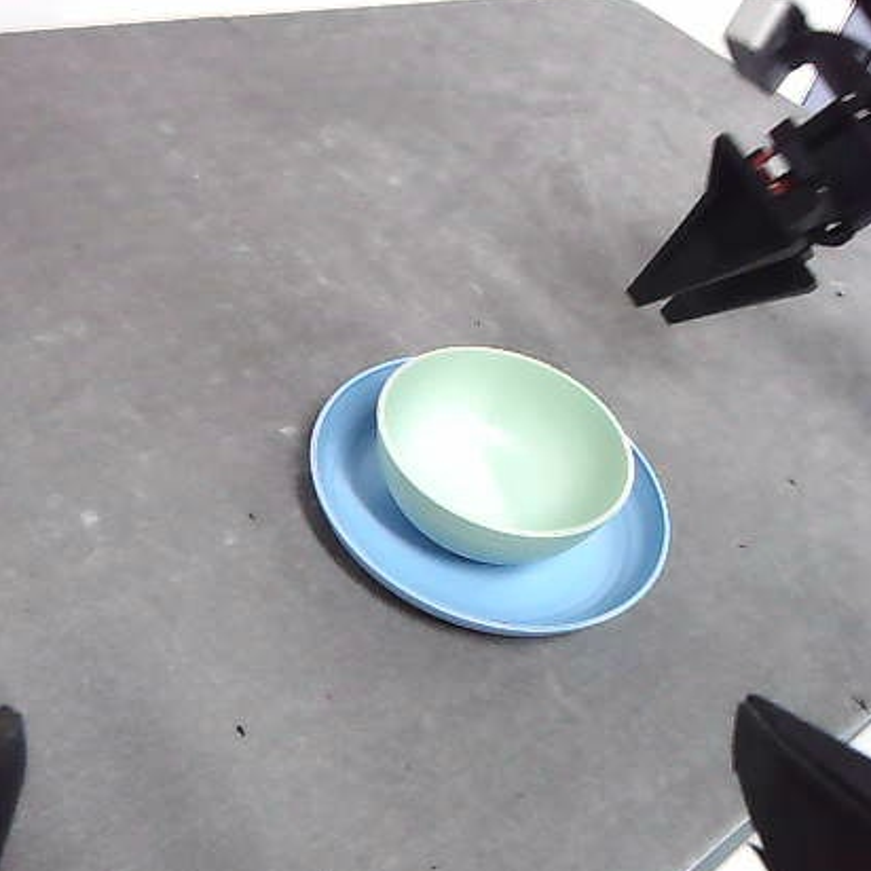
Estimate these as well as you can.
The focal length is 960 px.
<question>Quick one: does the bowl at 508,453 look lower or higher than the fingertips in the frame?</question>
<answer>higher</answer>
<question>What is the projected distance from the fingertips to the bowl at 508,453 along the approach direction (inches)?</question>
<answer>16.4 in</answer>
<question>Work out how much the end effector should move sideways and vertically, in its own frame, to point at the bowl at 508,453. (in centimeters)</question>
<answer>right 7.0 cm; down 9.7 cm</answer>
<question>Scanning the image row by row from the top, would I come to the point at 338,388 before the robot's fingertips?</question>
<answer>yes</answer>
